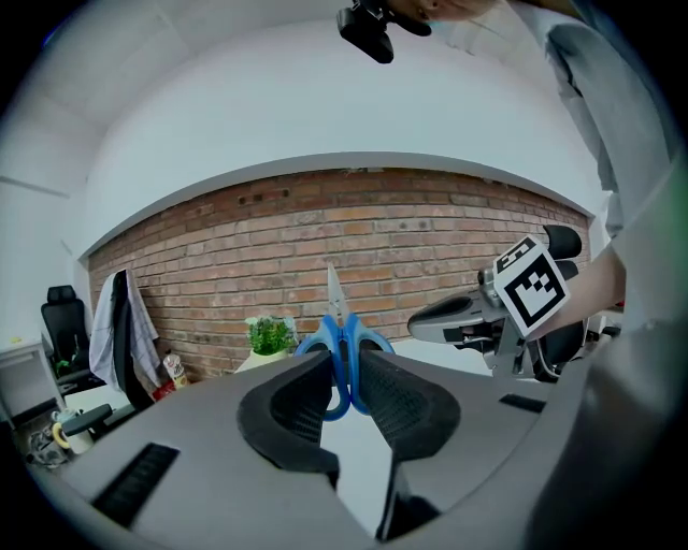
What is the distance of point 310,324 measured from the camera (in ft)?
1.981

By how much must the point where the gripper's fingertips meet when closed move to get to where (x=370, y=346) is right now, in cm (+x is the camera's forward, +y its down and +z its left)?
(0.9, 0.5, -1.2)

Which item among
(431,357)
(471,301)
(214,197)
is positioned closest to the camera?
(471,301)

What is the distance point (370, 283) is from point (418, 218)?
13.09 inches

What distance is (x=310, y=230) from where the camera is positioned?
1.976 ft

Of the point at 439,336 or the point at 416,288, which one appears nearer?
the point at 439,336

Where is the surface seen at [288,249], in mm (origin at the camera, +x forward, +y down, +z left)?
(601, -86, 212)

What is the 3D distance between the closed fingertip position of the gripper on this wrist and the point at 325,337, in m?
0.026

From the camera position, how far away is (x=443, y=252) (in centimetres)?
61.8

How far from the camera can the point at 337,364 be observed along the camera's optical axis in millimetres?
108

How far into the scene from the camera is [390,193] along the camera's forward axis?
1.998 feet

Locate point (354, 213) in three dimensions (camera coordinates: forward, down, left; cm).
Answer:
(60.6, -22.9, -3.9)

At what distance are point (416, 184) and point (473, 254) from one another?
1.329ft

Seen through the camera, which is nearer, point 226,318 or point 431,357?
point 431,357

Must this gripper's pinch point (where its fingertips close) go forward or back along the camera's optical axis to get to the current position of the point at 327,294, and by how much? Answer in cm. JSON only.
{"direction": "forward", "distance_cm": 49.3}

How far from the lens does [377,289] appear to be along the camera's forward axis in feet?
2.000

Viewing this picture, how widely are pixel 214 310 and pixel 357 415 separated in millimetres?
693

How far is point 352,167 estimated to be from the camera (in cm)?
55.6

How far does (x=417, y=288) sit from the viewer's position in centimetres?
61.5

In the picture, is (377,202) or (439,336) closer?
(439,336)

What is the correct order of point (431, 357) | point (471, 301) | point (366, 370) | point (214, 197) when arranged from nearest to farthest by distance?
point (366, 370)
point (471, 301)
point (431, 357)
point (214, 197)

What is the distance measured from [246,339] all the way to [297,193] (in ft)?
2.109

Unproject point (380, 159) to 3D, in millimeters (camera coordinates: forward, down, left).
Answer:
(510, -407, -129)

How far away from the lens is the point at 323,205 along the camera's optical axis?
0.603 m

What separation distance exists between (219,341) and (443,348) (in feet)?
3.029

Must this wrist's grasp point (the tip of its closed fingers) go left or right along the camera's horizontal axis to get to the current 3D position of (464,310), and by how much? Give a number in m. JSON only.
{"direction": "right", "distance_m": 0.144}

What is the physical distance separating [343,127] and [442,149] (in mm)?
373
